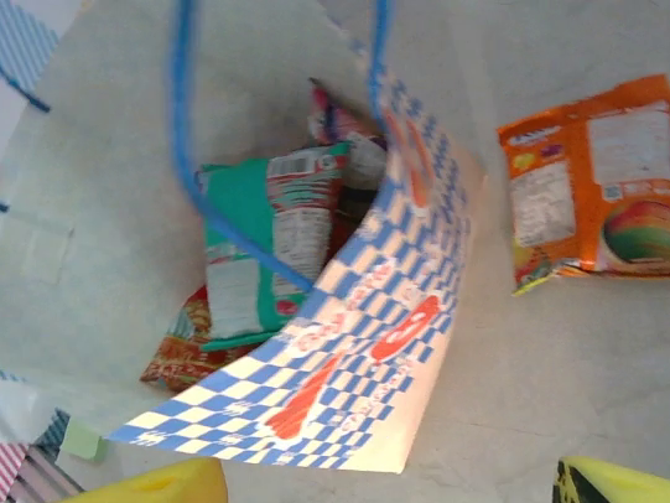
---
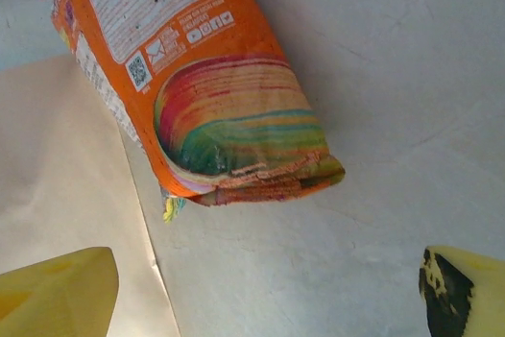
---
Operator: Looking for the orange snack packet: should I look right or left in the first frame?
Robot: Right.
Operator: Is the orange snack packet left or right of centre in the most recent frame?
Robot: Left.
